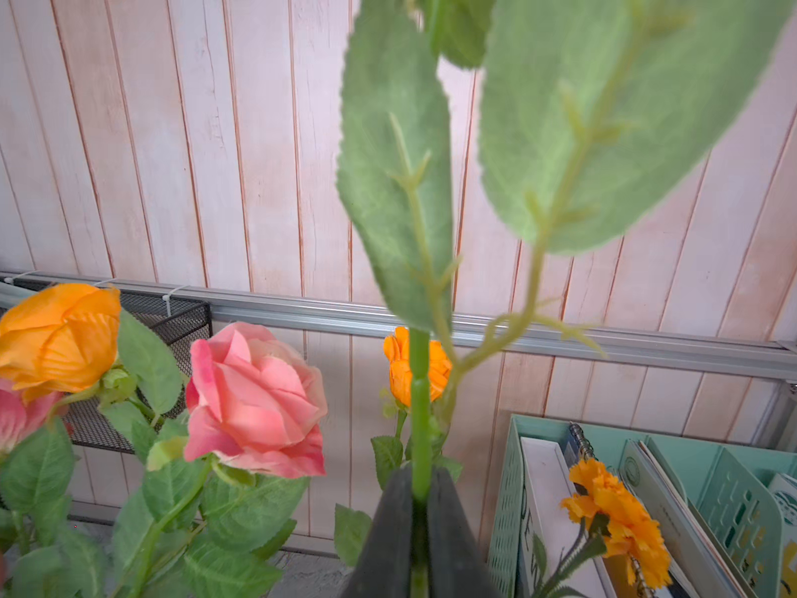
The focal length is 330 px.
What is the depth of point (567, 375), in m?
0.463
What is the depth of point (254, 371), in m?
0.165
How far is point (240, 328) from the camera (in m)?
0.178
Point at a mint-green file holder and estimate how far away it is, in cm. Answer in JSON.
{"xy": [722, 476], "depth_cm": 39.5}
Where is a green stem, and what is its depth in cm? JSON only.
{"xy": [416, 484], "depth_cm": 8.1}
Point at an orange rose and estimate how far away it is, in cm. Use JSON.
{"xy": [51, 345], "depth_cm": 18.9}
